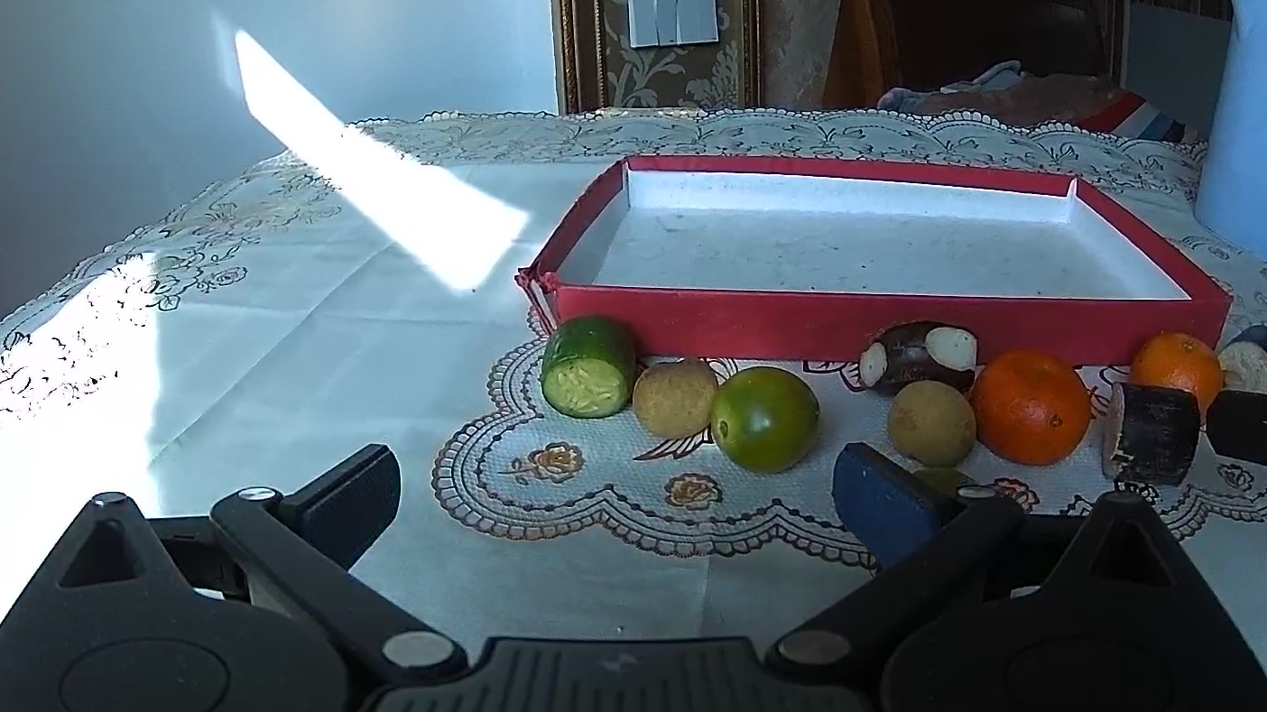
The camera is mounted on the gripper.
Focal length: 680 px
<question>What's the depth to the orange located at <1029, 398>? (Unit: centimeters) Roughly is fine. Say it as you would aloud.</question>
<answer>Nineteen centimetres.</answer>
<question>I'd like to know the width of the yellow-brown round fruit located at <672, 394>. (Unit: centimeters) Roughly is fine. Say it as you would aloud.</question>
<answer>Three centimetres.</answer>
<question>Estimate the distance between the camera and the yellow-brown round fruit located at <672, 394>. (Unit: centimeters) Roughly is fine. Say it as you would aloud.</question>
<answer>Twenty-one centimetres.</answer>
<question>Between the yellow-brown round fruit located at <672, 394> and the orange located at <1029, 398>, what's the distance? (Unit: centimeters) Roughly is fine. Say it as you would aloud.</question>
<answer>Twelve centimetres.</answer>
<question>What's the distance from my viewpoint to the red-rimmed shallow box? (Unit: centimeters) Roughly is fine. Say it as you would aloud.</question>
<answer>Thirty-six centimetres.</answer>
